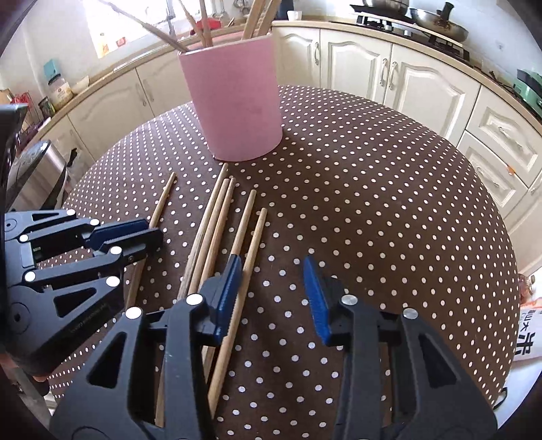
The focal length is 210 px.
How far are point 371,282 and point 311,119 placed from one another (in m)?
0.19

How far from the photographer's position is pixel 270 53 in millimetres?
125

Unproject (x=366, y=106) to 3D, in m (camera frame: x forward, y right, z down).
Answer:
(0.245, 0.131, -0.143)

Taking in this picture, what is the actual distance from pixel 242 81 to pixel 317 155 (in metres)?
0.10

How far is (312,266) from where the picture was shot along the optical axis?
104 millimetres

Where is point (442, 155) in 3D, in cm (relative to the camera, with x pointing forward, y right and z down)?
(17.7, 19.7, -6.2)

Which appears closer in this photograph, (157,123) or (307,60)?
(157,123)

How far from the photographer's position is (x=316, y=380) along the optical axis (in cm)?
8.4

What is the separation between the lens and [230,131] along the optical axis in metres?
0.16

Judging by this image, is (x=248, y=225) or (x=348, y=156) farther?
(x=348, y=156)

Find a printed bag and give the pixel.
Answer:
(528, 335)

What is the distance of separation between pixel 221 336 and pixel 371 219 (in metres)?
0.13

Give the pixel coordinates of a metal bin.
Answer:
(37, 176)

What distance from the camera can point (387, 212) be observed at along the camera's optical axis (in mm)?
143

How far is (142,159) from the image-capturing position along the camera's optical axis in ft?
0.73

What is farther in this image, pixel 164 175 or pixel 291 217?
pixel 164 175

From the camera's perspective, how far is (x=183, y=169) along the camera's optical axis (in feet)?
0.65

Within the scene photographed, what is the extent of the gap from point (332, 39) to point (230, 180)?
1062mm

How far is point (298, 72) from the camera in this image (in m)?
1.10
